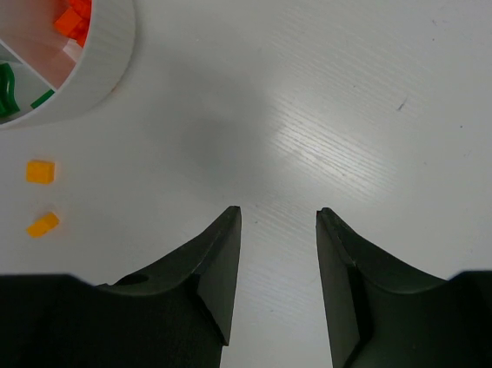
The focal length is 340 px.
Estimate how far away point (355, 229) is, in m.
0.312
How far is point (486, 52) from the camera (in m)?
0.295
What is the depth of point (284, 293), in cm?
31.6
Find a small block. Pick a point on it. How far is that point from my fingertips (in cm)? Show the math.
Where the fingertips would meet: pixel (278, 213), depth ≈ 14.9 cm
Small block: pixel (41, 172), depth ≈ 26.7 cm
Ahead = object depth - fingertip depth = 26.7 - 14.9 = 11.8 cm
Right of the fingertips ≈ -18.9 cm
Down from the fingertips ≈ -1.5 cm
Total distance = √(ahead² + right² + down²) = √(11.8² + (-18.9)² + (-1.5)²) = 22.3 cm
